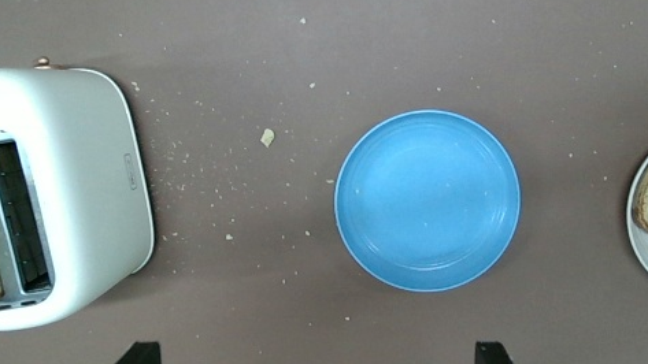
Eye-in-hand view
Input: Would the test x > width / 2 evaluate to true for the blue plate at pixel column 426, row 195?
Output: yes
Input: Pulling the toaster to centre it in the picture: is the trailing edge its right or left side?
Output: left
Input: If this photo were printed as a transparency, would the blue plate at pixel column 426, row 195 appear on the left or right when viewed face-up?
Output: right
